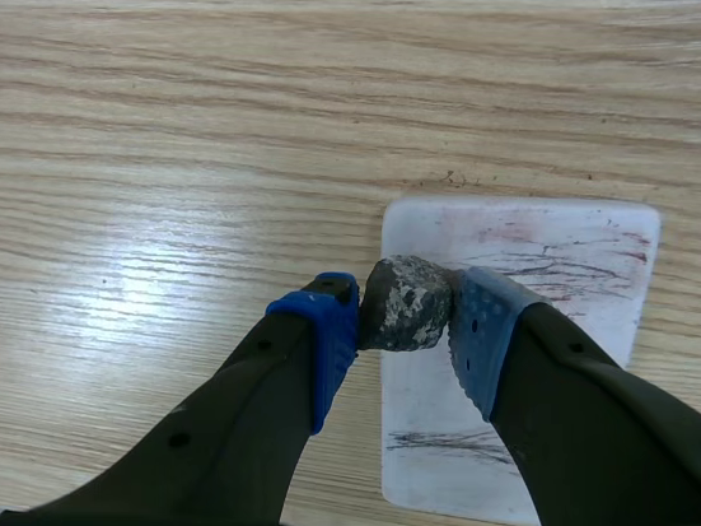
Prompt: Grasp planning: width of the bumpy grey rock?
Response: 2.3 centimeters

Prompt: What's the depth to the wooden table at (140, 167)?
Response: 13.8 centimeters

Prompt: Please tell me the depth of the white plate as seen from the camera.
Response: 13.8 centimeters

